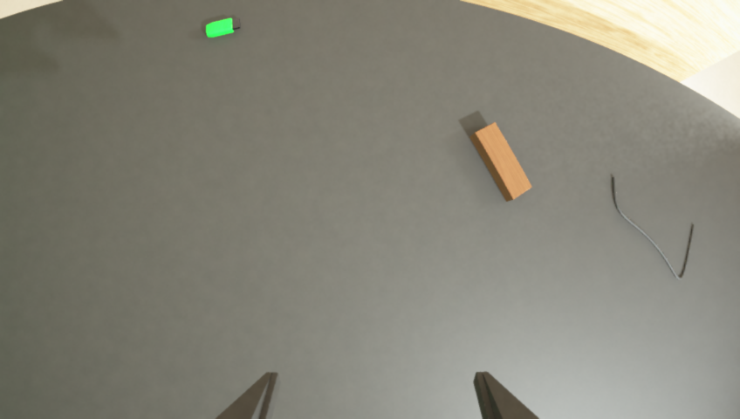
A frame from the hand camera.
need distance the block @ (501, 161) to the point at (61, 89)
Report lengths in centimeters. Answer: Roughly 52.2cm.
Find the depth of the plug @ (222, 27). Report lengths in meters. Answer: About 0.329m from the camera.
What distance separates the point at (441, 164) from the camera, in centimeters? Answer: Its depth is about 35.0cm.
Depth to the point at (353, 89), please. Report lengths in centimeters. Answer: 34.9cm.
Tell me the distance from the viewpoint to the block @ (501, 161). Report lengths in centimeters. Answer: Its depth is about 34.4cm.
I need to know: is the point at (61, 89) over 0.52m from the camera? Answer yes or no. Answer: no
